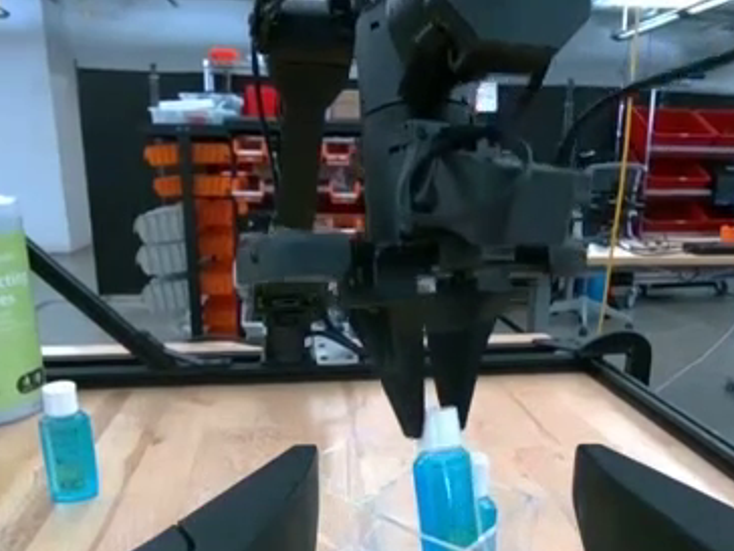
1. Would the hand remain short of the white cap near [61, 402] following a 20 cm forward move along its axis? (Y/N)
Y
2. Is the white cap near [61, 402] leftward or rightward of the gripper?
left
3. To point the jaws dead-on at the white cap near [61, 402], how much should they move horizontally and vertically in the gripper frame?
24.7 cm left and 14.1 cm down
